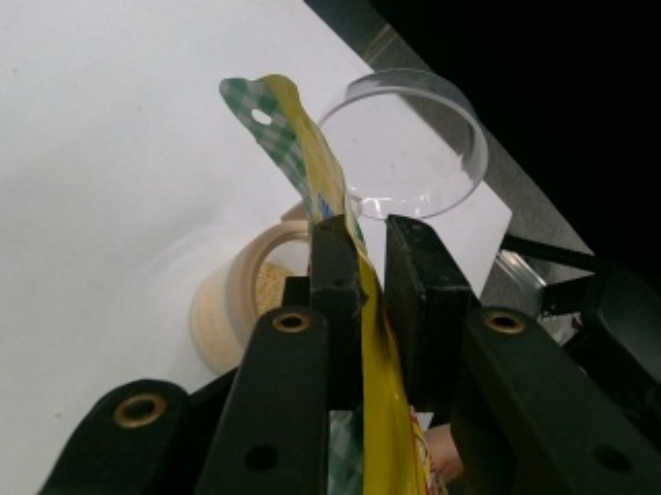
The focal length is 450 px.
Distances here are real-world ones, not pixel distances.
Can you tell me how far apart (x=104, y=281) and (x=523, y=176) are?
1.486 m

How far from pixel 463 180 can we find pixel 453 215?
22.9 cm

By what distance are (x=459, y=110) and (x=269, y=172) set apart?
19.3 cm

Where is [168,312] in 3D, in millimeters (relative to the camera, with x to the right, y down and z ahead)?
(-101, 41, 278)

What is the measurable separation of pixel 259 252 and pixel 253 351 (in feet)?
0.503

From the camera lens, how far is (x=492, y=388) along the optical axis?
0.064 metres

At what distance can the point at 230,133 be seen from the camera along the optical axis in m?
0.335

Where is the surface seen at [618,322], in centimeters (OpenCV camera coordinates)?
(24.2, 6.3, 37.8)

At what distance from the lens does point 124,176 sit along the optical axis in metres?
0.287

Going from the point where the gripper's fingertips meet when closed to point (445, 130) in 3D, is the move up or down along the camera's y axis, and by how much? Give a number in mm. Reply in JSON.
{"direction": "up", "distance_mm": 59}

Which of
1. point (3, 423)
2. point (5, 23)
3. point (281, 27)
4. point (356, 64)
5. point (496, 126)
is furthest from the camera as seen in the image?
point (496, 126)

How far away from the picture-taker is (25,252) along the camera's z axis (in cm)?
24.7

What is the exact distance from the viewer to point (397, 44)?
1.318 m

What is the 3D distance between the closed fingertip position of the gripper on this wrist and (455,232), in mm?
333

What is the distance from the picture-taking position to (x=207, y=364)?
0.278m

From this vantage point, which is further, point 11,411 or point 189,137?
point 189,137

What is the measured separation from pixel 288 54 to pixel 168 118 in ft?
0.423

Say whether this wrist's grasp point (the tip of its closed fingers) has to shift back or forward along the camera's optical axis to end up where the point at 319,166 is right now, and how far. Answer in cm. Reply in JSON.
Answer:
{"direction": "forward", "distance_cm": 2.7}

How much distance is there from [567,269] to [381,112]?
169.3cm

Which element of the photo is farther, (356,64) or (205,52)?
(356,64)

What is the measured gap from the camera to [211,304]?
0.881 ft

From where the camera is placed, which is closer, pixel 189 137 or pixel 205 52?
pixel 189 137

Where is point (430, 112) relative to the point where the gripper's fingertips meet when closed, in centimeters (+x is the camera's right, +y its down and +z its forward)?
(3.5, -6.6, 7.9)

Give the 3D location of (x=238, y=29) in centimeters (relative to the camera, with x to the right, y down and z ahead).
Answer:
(-7.5, -17.9, 36.5)

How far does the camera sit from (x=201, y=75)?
0.336 m

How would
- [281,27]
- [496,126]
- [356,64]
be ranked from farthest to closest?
1. [496,126]
2. [356,64]
3. [281,27]

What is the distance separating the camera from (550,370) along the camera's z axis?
2.49 inches
